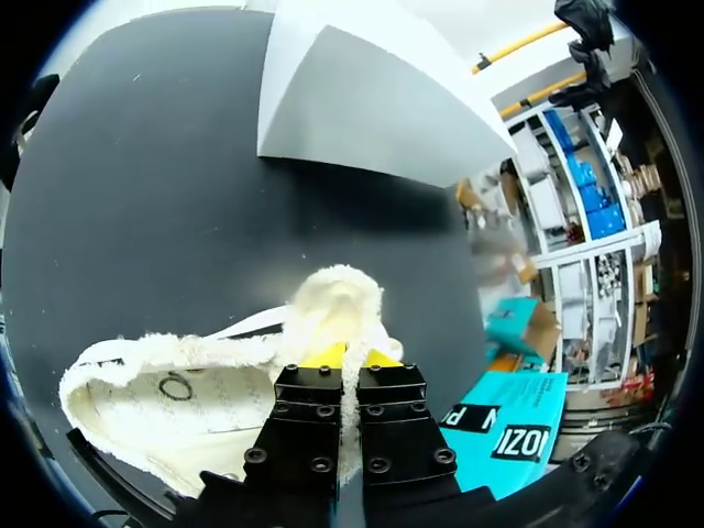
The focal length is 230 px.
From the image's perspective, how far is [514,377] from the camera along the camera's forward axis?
0.27 m

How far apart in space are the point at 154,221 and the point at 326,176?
0.559 ft

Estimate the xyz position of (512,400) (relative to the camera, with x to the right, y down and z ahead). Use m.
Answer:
(0.222, 0.194, 0.222)

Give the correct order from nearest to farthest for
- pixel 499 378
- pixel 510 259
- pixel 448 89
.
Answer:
pixel 448 89
pixel 499 378
pixel 510 259

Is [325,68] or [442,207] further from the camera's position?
[442,207]

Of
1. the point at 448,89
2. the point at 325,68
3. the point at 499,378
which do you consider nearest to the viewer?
the point at 325,68

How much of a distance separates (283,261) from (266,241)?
2.2 cm

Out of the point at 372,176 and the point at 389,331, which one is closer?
the point at 389,331

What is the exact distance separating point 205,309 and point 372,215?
190mm

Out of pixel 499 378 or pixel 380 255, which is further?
pixel 499 378

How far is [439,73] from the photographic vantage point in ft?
0.44

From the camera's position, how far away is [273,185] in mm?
196

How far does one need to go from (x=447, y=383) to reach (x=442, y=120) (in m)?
0.32

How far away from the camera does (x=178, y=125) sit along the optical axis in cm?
14.8

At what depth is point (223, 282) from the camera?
0.16 meters

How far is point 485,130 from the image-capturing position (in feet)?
0.61

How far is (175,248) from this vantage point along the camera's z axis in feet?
0.46

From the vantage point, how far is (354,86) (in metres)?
0.13

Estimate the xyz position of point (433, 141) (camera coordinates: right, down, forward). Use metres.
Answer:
(0.085, -0.126, 0.210)

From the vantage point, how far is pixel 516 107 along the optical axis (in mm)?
1055

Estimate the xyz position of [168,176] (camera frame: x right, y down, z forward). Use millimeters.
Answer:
(-156, -72, 142)

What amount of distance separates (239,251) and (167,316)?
0.08 meters

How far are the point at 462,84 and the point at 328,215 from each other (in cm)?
20.4
